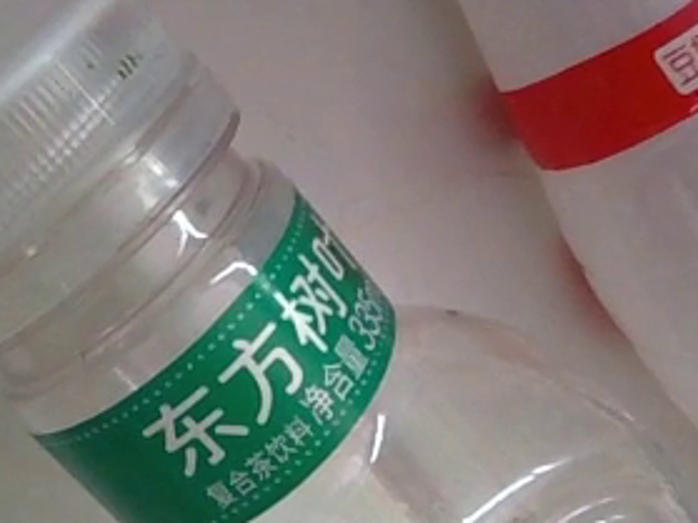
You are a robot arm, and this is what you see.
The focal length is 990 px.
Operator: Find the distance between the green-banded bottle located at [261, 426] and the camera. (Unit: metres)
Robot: 0.094
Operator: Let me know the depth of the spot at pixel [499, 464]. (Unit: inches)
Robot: 4.1
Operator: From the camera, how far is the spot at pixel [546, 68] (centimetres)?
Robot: 14.8
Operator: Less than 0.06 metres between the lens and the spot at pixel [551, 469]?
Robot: No
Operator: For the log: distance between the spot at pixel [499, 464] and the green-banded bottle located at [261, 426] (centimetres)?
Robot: 2.6
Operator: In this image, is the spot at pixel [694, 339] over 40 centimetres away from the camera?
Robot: No
